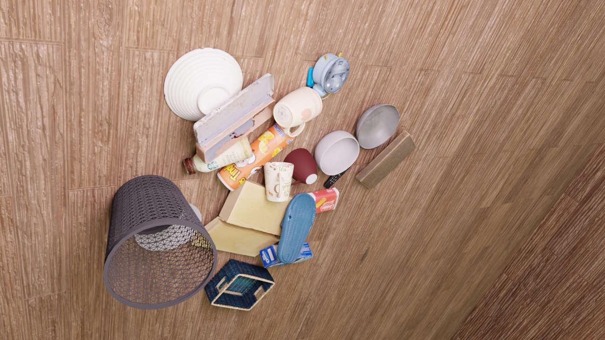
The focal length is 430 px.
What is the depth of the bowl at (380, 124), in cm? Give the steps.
Endpoints: (377, 104), (377, 147)
Actual size ~ 12.4 cm
Size in pixels = 147 - 104 = 43 px
Depth = focal length * actual size / size in pixels = 430 * 12.4 / 43 = 124.0 cm
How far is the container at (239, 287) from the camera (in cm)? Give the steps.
Endpoints: (218, 306), (259, 266)
Actual size ~ 18.8 cm
Size in pixels = sqrt((259 - 218)**2 + (306 - 266)**2) = 57 px
Depth = focal length * actual size / size in pixels = 430 * 18.8 / 57 = 141.8 cm
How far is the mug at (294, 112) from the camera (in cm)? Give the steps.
Endpoints: (279, 127), (315, 91)
Actual size ~ 12.3 cm
Size in pixels = sqrt((315 - 279)**2 + (127 - 91)**2) = 51 px
Depth = focal length * actual size / size in pixels = 430 * 12.3 / 51 = 103.7 cm
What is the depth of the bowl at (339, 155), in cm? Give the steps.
Endpoints: (314, 152), (359, 152)
Actual size ~ 13.0 cm
Size in pixels = 359 - 314 = 45 px
Depth = focal length * actual size / size in pixels = 430 * 13.0 / 45 = 124.2 cm
